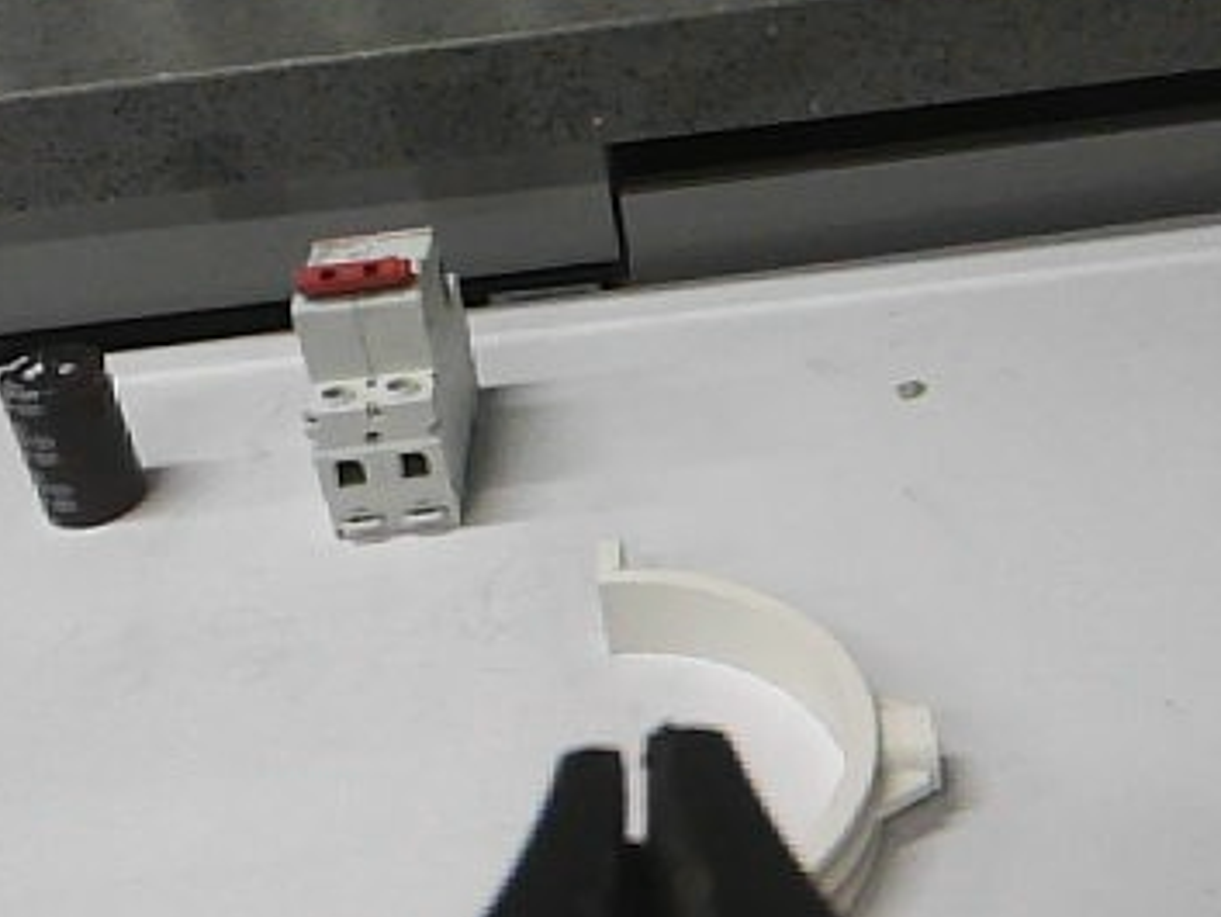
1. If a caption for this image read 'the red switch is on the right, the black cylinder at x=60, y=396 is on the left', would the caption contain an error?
No.
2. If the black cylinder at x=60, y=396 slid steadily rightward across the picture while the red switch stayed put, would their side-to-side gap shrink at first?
Yes.
